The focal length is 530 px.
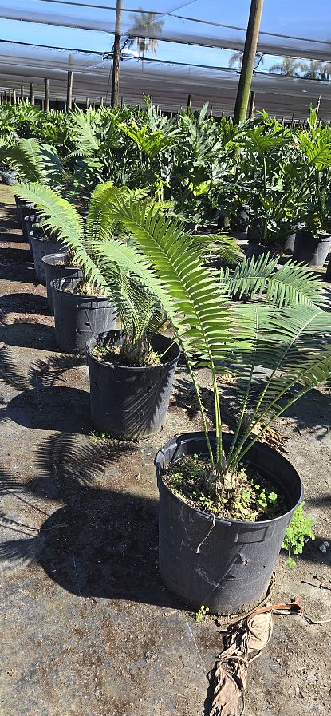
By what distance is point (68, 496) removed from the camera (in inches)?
97.0

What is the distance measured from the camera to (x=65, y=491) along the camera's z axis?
2.49 meters

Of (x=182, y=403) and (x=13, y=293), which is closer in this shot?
(x=182, y=403)

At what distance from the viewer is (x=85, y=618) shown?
6.14 feet

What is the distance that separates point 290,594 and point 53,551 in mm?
968

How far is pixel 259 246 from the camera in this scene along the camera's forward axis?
636 centimetres

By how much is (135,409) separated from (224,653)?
1.35 meters

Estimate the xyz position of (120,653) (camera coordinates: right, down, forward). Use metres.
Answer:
(-0.15, 1.00, 1.76)

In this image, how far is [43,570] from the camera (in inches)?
81.0

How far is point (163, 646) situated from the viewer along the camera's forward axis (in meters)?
1.80

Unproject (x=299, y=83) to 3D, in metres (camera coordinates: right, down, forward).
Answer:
(4.07, -8.34, 16.35)

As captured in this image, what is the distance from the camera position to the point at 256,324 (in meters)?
2.06

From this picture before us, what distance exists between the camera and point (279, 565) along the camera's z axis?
221cm

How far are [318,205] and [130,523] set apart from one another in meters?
5.29

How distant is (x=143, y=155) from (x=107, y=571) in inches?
203

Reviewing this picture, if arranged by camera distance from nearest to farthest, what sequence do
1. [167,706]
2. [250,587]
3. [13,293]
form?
[167,706] < [250,587] < [13,293]

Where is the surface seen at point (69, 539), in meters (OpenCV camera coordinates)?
(-0.41, 0.77, 2.21)

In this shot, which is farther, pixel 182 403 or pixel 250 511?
pixel 182 403

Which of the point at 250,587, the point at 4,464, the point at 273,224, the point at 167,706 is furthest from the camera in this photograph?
the point at 273,224

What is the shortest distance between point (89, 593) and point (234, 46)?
16.4m

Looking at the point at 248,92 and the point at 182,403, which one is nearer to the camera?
the point at 182,403

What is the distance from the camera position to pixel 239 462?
2.18 m

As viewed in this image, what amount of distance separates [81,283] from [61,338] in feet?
1.47
